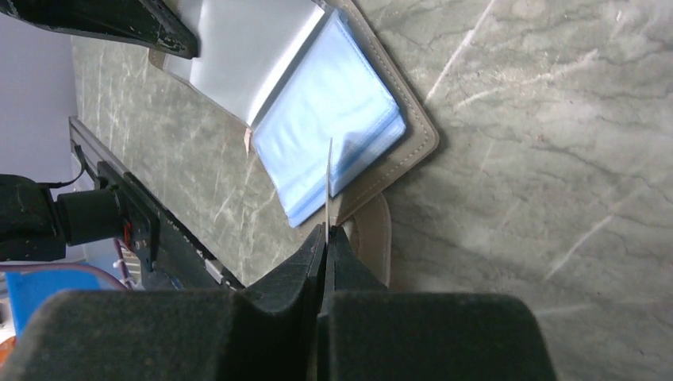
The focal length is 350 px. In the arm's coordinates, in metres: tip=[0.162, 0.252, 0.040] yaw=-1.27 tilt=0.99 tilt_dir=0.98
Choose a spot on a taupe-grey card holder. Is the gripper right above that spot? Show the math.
Taupe-grey card holder: pixel (419, 142)
Where the gripper would land: (359, 223)
Offset right in the image: about 0.025 m
Offset up in the image: about 0.038 m
Image right, in the arm's axes = (cos(yaw), sin(yaw)) = (cos(-1.27), sin(-1.27)) = (0.296, -0.955)
Image up, in the arm's axes = (-sin(yaw), cos(yaw)) = (0.955, 0.296)
Move = offset right * image right + offset up * image up = 0.025 * (0.296, -0.955) + 0.038 * (0.955, 0.296) = (0.044, -0.013) m
Target = tip + move = (0.162, 0.252) + (0.044, -0.013) = (0.206, 0.239) m
Length of the move = sqrt(0.044^2 + (-0.013)^2) = 0.046 m
Lined up (within 0.02 m)? 0.046 >= 0.02, so no
